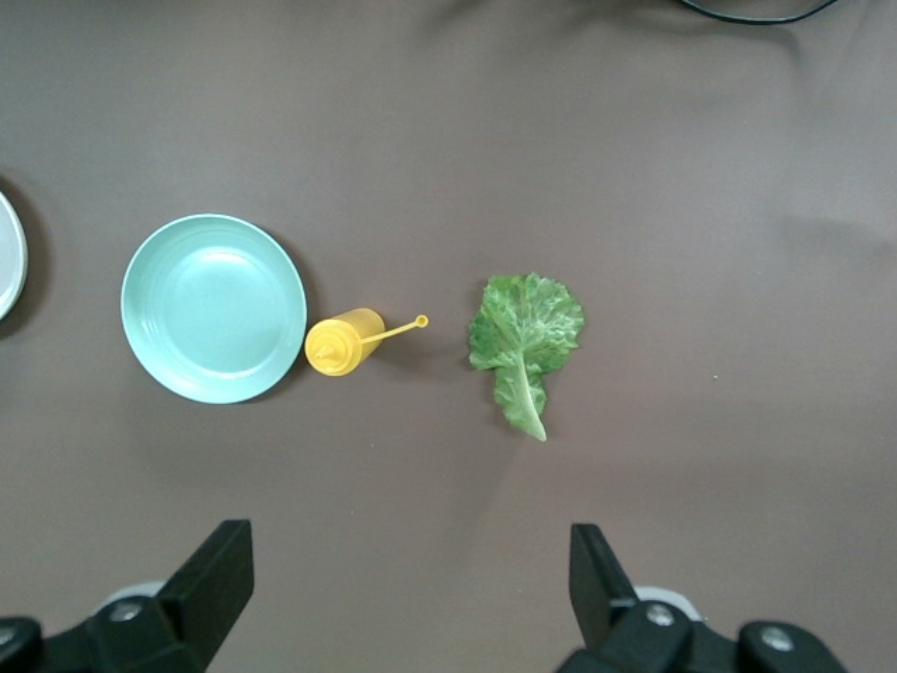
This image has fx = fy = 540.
> Numbering the items starting from the image's left edge, which gets number 1, the yellow squeeze bottle at <344, 340> or the lettuce?
The yellow squeeze bottle.
> If this photo were flipped left to right, would the yellow squeeze bottle at <344, 340> appear to the left or right of the lettuce?
Right.
